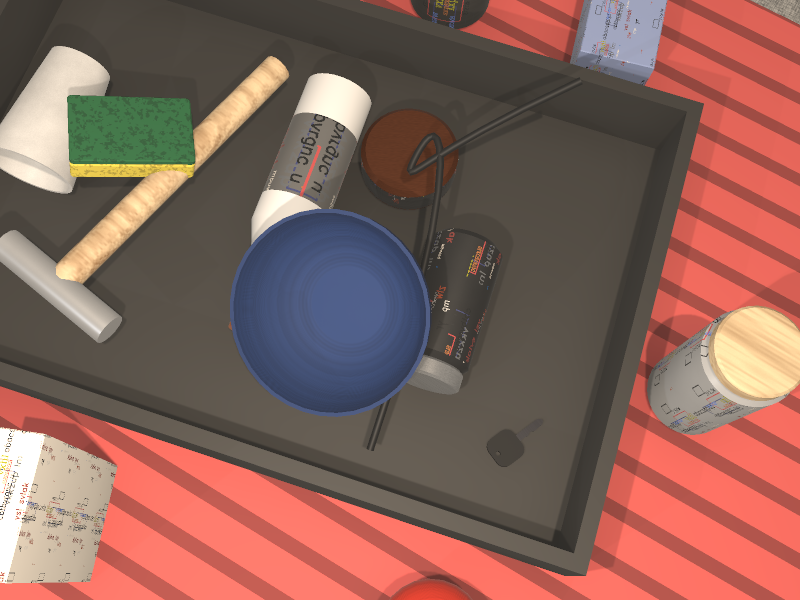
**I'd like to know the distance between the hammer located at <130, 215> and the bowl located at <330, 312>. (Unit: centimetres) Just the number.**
17.9

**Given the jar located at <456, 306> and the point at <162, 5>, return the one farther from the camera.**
point at <162, 5>

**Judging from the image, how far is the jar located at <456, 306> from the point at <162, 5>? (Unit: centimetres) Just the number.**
41.7

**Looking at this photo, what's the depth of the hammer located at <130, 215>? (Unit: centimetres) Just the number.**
72.4

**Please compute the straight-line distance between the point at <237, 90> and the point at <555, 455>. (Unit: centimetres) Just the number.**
40.8

